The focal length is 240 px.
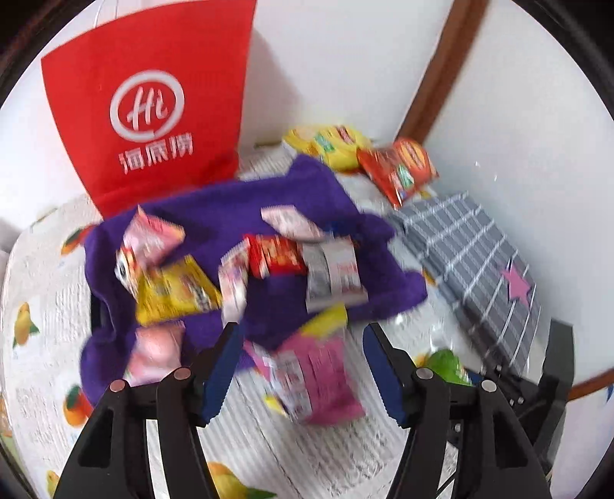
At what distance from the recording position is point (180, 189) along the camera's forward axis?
0.291 m

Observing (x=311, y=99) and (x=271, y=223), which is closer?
(x=271, y=223)

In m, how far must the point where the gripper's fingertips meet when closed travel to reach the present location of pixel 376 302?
0.115

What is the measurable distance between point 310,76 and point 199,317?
1.399 ft

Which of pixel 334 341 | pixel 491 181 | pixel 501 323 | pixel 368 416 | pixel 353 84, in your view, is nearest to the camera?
pixel 334 341

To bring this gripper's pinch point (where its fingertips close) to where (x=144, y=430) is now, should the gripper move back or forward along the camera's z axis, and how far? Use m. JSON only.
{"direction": "back", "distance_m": 0.079}

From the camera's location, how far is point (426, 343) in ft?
0.799

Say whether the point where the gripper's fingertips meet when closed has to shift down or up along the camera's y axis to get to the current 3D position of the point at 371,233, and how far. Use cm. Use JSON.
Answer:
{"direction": "up", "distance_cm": 7.4}

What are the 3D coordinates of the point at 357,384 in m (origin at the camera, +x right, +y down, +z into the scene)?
(0.054, 0.117, 0.210)

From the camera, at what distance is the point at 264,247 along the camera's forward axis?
24.4 cm

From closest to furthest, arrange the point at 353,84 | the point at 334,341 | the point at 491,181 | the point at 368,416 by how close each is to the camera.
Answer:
the point at 334,341 → the point at 368,416 → the point at 353,84 → the point at 491,181

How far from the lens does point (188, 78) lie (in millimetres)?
162

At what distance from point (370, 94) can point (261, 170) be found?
0.316 m

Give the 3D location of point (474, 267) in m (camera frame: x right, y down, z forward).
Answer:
(0.262, 0.001, 0.292)

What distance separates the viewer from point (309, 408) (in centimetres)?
14.5

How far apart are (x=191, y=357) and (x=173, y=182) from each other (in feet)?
0.752

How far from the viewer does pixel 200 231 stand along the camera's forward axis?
26.9 cm

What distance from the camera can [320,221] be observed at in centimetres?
30.7

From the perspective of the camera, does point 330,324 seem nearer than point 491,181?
Yes

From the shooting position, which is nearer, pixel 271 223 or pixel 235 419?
pixel 235 419

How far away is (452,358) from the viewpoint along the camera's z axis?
0.201 metres

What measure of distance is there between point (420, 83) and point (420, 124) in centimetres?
11.9

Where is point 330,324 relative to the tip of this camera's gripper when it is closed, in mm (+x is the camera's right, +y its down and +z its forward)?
(23, 12, 59)

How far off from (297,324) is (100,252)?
24.5 centimetres

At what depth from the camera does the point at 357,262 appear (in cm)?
27.7

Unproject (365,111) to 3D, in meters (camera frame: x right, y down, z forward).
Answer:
(0.146, -0.360, 0.448)

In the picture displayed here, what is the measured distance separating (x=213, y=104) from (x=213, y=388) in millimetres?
274
